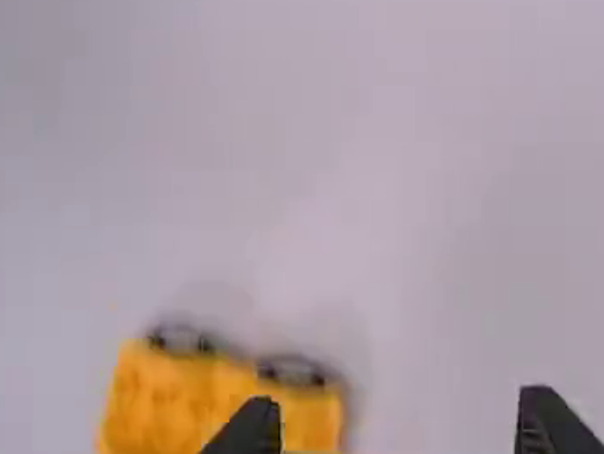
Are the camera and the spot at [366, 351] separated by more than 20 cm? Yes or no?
Yes.
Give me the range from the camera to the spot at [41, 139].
33 cm.
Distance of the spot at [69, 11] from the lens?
32 cm.
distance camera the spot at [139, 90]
32 cm.
